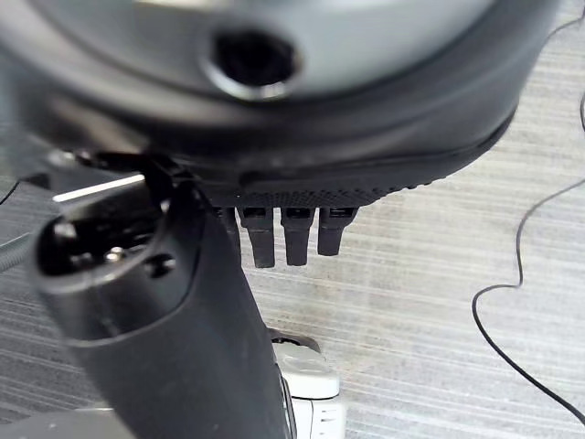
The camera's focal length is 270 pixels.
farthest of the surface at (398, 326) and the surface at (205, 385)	surface at (398, 326)
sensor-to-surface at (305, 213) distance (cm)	13.5
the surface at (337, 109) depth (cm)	5.5
